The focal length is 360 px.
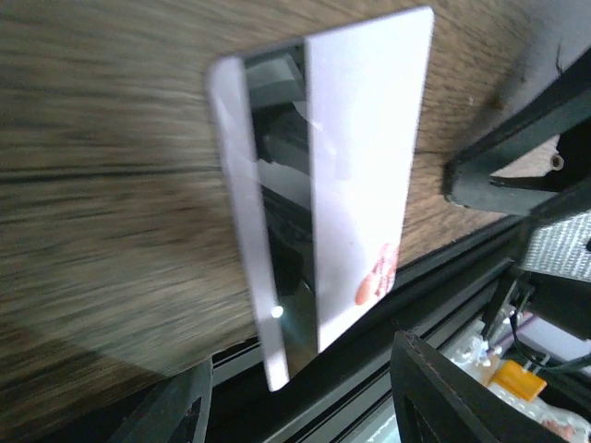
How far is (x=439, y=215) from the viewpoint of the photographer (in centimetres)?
13.0

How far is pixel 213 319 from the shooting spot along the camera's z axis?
0.069 metres

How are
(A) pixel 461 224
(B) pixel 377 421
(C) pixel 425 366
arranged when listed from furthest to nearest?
(B) pixel 377 421
(A) pixel 461 224
(C) pixel 425 366

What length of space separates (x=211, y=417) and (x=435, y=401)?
0.219 ft

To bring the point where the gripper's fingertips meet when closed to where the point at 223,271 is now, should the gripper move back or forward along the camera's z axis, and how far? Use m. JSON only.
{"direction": "back", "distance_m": 0.030}

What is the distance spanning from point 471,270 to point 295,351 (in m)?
0.168

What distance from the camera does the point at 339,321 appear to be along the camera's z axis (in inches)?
4.24

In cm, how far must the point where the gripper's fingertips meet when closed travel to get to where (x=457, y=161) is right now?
7.5

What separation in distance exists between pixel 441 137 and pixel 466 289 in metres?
0.136

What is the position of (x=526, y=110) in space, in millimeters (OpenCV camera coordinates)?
(71, -36, 112)

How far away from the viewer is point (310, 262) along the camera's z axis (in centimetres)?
8.3

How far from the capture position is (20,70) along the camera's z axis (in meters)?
0.034

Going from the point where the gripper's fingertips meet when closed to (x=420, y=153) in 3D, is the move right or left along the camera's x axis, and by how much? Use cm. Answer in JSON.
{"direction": "right", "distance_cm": 3.3}

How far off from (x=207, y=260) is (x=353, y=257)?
0.046 metres

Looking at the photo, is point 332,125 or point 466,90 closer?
point 332,125

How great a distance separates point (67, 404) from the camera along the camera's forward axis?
54 mm

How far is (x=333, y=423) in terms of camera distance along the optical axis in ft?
0.470

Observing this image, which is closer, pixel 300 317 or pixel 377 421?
pixel 300 317

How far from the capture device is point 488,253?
24.4 centimetres

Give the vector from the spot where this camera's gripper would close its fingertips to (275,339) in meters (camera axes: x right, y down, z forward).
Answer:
(-0.006, -0.007, -0.008)

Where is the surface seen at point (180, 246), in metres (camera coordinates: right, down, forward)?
(-0.019, 0.003, 0.056)

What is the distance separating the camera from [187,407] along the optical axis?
78mm

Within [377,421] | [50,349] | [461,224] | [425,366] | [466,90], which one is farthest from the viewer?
[377,421]

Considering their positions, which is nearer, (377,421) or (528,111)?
(528,111)

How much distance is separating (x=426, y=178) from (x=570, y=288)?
0.940 ft

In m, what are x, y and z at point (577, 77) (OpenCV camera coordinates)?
(0.086, -0.045, 0.110)
